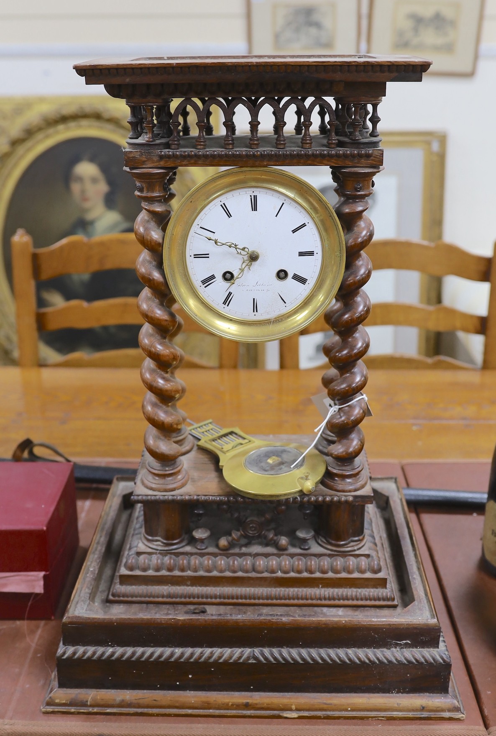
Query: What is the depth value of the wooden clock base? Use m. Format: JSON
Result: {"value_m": 0.807}
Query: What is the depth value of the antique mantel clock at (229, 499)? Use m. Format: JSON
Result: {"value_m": 0.836}
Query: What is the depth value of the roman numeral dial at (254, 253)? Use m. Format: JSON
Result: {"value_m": 0.804}
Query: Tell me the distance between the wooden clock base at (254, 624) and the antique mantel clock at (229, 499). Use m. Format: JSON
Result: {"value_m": 0.094}
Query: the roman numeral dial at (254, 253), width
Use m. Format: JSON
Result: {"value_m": 0.098}
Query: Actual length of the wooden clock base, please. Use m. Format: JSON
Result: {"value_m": 0.274}
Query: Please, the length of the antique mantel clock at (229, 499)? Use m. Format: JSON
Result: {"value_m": 0.472}
